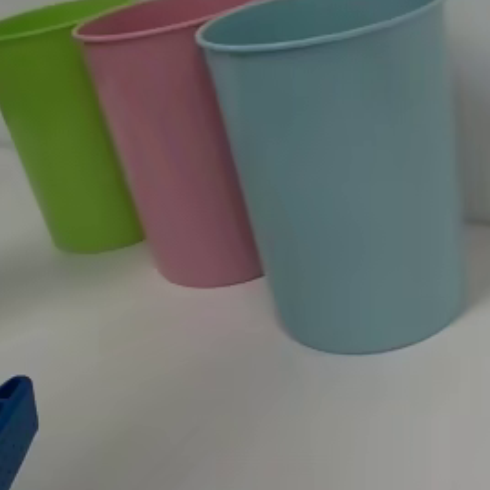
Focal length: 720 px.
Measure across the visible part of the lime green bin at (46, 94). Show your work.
Physical span ≈ 25.6 cm
Edges: (52, 6), (60, 247)
Apparent span = √((60 - 52)² + (247 - 6)²) = 241 px
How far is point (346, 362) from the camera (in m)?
0.49
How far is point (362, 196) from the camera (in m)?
0.44
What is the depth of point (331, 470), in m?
0.41
